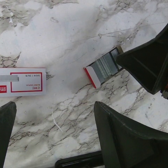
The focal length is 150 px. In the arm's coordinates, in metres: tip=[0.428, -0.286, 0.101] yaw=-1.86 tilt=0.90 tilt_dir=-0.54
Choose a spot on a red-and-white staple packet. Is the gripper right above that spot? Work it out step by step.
Red-and-white staple packet: at (19, 81)
Spot straight below the gripper: (41, 97)
Gap right in the picture ≈ -0.032 m
Gap up in the picture ≈ 0.023 m
Picture right, in the arm's axes = (cos(yaw), sin(yaw)) = (cos(-1.86), sin(-1.86)) = (-0.285, -0.958)
Picture up, in the arm's axes = (-sin(yaw), cos(yaw)) = (0.958, -0.285)
Move = gap right · picture right + gap up · picture up = -0.032 · (-0.285, -0.958) + 0.023 · (0.958, -0.285) = (0.031, 0.024) m
New position = tip + move = (0.428, -0.286) + (0.031, 0.024) = (0.459, -0.262) m
Length of the move = √(0.031² + 0.024²) = 0.039 m
Lined up (within 0.02 m)? 0.039 ≥ 0.02, so no
